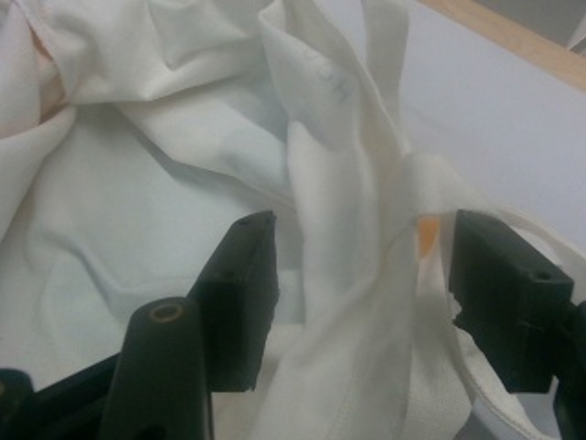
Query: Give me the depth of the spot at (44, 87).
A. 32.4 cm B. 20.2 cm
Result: B
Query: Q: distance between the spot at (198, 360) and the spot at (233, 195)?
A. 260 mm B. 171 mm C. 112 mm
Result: B
